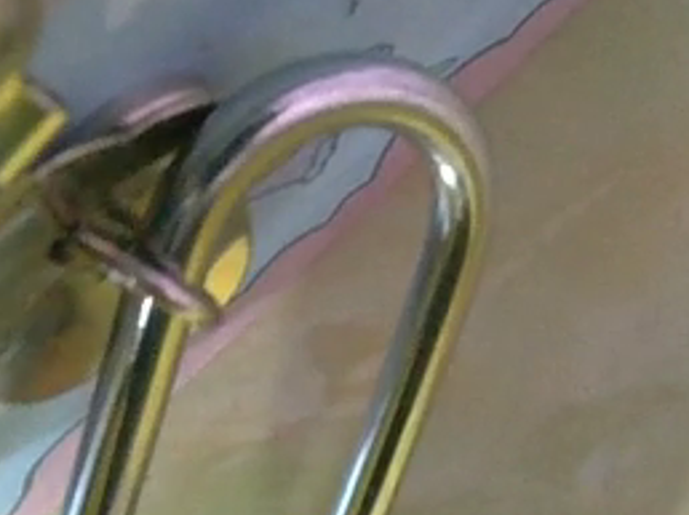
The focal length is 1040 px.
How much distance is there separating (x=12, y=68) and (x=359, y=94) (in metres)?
0.022

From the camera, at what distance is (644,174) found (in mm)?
95

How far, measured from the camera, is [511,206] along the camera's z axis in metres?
0.097

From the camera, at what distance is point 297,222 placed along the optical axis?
90 millimetres

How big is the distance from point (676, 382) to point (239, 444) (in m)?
0.042

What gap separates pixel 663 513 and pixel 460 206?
1.53 inches

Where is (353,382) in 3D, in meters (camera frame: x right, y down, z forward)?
(0.001, 0.012, 0.099)

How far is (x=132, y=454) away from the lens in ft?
0.207

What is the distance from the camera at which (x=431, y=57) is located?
0.270 ft

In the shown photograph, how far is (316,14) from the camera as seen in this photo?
0.205 feet

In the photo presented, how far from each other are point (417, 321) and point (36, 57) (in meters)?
0.039

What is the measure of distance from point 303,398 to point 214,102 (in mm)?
45

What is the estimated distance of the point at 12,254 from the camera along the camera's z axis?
2.19 inches

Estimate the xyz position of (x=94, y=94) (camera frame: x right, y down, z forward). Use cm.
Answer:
(-1.2, -0.8, 5.2)

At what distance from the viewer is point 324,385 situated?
0.328 ft

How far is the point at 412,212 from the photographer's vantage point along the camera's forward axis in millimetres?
100

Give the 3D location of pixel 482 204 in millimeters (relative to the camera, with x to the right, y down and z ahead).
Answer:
(10, -4, 73)

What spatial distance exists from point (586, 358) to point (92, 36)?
6.0 cm
